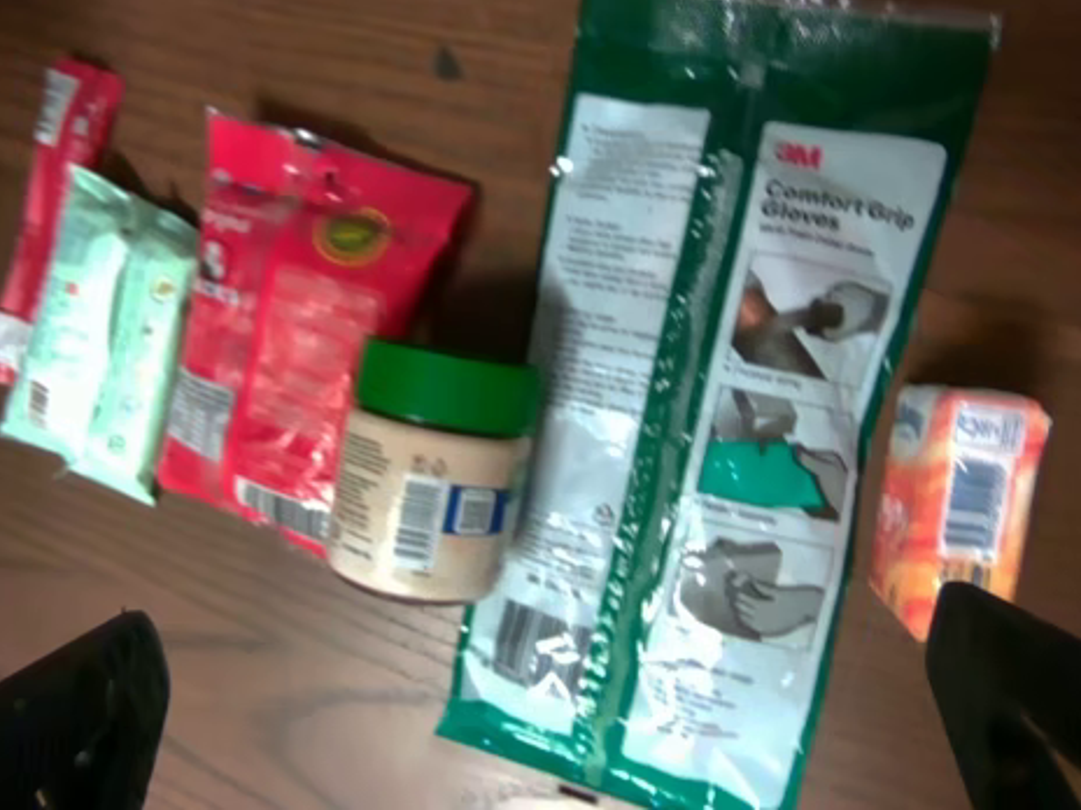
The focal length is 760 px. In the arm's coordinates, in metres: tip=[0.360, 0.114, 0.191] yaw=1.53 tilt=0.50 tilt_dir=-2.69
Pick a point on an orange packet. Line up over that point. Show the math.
Orange packet: pixel (968, 434)
Spot straight below the gripper: (658, 490)
Error right in the picture: about 0.090 m
Error up in the picture: about 0.024 m
Picture right, in the arm's axes = (cos(yaw), sin(yaw)) = (cos(1.53), sin(1.53)) = (0.041, 0.999)
Picture up, in the arm's axes = (-sin(yaw), cos(yaw)) = (-0.999, 0.041)
Move = error right * picture right + error up * picture up = 0.090 * (0.041, 0.999) + 0.024 * (-0.999, 0.041) = (-0.020, 0.091) m
New position = tip + move = (0.360, 0.114) + (-0.020, 0.091) = (0.340, 0.205) m
Distance to move = sqrt((-0.020)^2 + 0.091^2) = 0.093 m
Lined up already (within 0.02 m)? 0.093 >= 0.02, so no
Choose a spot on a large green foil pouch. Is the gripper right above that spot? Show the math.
Large green foil pouch: pixel (772, 108)
Spot straight below the gripper: (658, 490)
Error right in the picture: about 0.039 m
Error up in the picture: about 0.136 m
Picture right, in the arm's axes = (cos(yaw), sin(yaw)) = (cos(1.53), sin(1.53)) = (0.041, 0.999)
Picture up, in the arm's axes = (-sin(yaw), cos(yaw)) = (-0.999, 0.041)
Move = error right * picture right + error up * picture up = 0.039 * (0.041, 0.999) + 0.136 * (-0.999, 0.041) = (-0.134, 0.045) m
New position = tip + move = (0.360, 0.114) + (-0.134, 0.045) = (0.226, 0.159) m
Distance to move = sqrt((-0.134)^2 + 0.045^2) = 0.141 m
Lined up (within 0.02 m)? 0.141 >= 0.02, so no
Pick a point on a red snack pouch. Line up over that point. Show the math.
Red snack pouch: pixel (82, 89)
Spot straight below the gripper: (658, 490)
Error right in the picture: about -0.259 m
Error up in the picture: about 0.173 m
Picture right, in the arm's axes = (cos(yaw), sin(yaw)) = (cos(1.53), sin(1.53)) = (0.041, 0.999)
Picture up, in the arm's axes = (-sin(yaw), cos(yaw)) = (-0.999, 0.041)
Move = error right * picture right + error up * picture up = -0.259 * (0.041, 0.999) + 0.173 * (-0.999, 0.041) = (-0.183, -0.252) m
New position = tip + move = (0.360, 0.114) + (-0.183, -0.252) = (0.177, -0.138) m
Distance to move = sqrt((-0.183)^2 + (-0.252)^2) = 0.311 m
Lined up already (within 0.02 m)? 0.311 >= 0.02, so no
